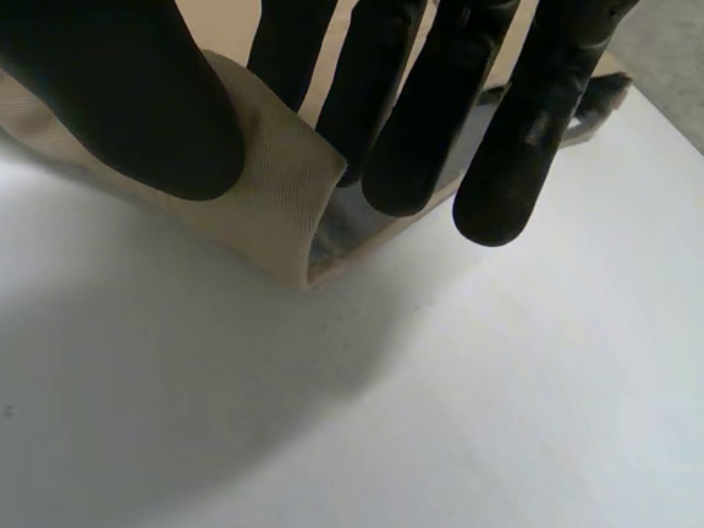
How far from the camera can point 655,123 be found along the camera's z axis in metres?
0.539

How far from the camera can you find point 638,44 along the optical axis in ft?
1.926

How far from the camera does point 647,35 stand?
1.902ft

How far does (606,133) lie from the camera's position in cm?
47.7
